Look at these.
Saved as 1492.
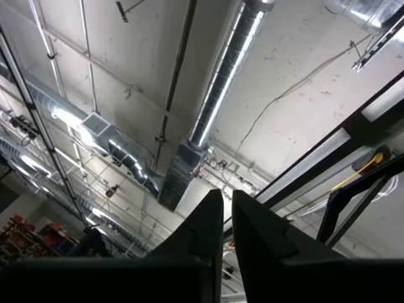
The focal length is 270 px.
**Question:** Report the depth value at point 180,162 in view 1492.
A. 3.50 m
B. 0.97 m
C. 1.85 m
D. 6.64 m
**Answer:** A

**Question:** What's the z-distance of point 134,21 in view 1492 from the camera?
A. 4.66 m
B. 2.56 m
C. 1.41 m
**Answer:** B

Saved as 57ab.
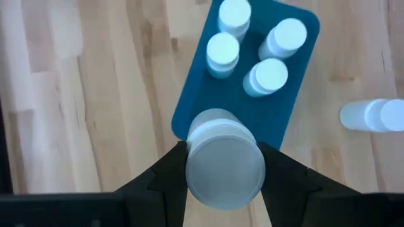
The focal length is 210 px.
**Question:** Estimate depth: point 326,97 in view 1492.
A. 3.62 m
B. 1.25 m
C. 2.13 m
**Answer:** C

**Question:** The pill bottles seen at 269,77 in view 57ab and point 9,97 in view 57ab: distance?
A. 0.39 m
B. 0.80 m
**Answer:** A

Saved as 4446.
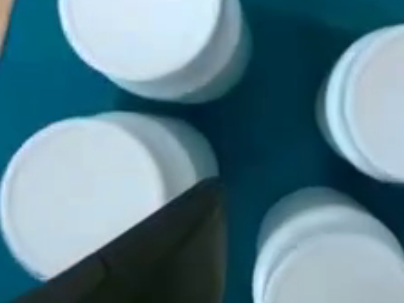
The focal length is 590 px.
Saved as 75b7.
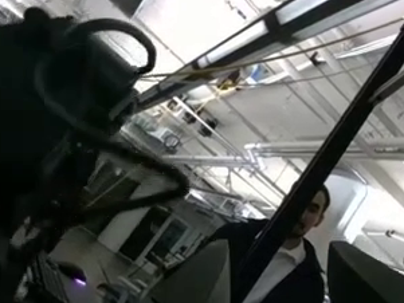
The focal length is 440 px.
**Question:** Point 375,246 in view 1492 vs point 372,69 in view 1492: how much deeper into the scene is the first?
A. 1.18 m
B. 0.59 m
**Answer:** A

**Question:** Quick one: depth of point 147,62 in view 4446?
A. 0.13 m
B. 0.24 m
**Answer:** A

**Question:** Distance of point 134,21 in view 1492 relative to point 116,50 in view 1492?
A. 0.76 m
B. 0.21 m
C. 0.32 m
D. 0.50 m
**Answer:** D

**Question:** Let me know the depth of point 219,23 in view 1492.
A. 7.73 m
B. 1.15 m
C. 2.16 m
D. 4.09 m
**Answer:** C

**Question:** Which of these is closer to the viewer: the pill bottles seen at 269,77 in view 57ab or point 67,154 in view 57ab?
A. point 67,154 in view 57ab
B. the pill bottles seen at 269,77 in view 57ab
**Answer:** B

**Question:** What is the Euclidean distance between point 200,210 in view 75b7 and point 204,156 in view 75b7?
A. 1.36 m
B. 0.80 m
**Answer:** B

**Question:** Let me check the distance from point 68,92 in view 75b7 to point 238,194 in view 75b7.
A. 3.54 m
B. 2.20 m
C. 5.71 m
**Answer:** C

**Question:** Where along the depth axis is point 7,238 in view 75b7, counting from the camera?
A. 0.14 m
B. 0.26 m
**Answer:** B

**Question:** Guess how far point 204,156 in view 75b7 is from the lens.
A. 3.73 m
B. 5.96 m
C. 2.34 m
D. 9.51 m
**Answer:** B

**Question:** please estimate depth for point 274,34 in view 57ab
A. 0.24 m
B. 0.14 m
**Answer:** A

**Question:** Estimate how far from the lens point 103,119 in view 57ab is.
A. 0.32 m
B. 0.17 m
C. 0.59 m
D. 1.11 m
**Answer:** A

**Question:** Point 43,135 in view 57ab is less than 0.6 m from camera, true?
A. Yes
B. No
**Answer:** A

